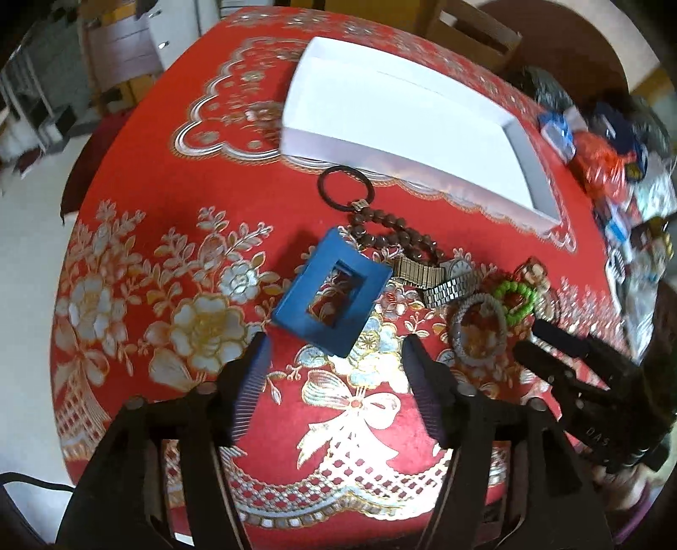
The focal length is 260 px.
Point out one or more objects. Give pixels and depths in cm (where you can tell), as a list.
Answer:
- brown bead string (389, 233)
- blue rectangular hair clip (295, 309): 14.0 cm
- metal-band watch (441, 276)

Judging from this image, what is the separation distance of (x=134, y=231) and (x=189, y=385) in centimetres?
11.9

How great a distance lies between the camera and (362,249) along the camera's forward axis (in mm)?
190

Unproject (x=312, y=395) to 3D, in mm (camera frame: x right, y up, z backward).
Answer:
(-15, -75, -153)

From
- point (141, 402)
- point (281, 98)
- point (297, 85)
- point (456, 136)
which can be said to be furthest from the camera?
point (456, 136)

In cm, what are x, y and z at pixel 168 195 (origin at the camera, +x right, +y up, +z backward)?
(-13.0, 6.3, -16.5)

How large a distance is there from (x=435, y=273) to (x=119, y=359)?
236 mm

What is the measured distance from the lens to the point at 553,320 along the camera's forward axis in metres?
0.227

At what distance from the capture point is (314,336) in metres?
0.142

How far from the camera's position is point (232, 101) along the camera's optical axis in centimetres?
20.5

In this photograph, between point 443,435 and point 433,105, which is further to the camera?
point 433,105

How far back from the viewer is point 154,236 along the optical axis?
0.508ft

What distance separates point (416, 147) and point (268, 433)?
276mm

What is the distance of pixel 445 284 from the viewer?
183 mm

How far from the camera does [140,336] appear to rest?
0.443 feet

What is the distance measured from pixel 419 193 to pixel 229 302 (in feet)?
0.595

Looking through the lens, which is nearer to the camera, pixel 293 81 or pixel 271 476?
pixel 271 476

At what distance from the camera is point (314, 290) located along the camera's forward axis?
0.146m
